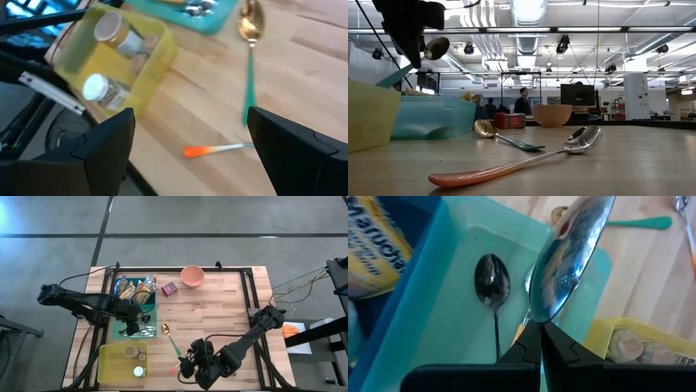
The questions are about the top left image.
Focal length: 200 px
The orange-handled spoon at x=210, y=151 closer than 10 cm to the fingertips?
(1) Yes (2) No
(2) No

